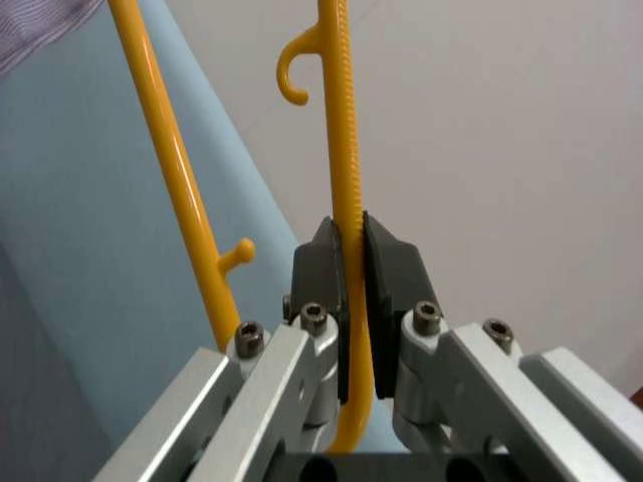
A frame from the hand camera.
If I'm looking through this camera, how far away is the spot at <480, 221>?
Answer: In this image, the depth of the spot at <480, 221> is roughly 23.4 inches.
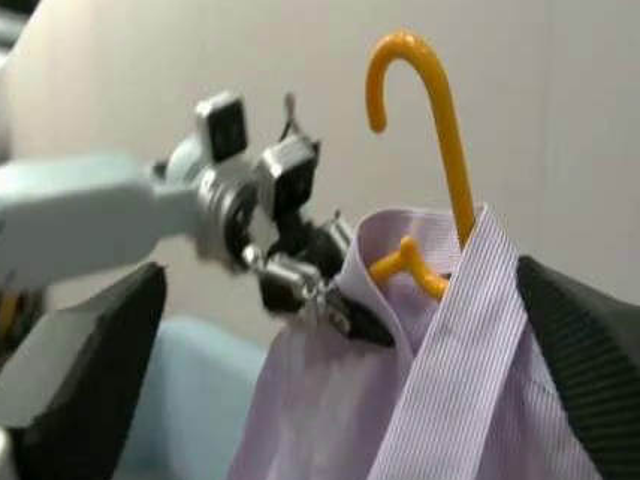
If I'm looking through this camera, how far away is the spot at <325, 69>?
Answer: In this image, the depth of the spot at <325, 69> is roughly 37.4 inches.
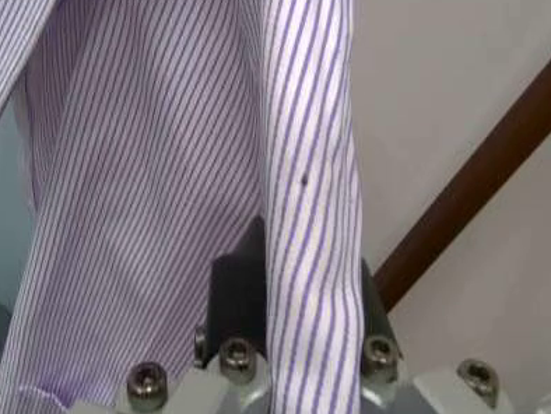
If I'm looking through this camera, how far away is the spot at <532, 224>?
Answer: In this image, the depth of the spot at <532, 224> is roughly 28.6 inches.
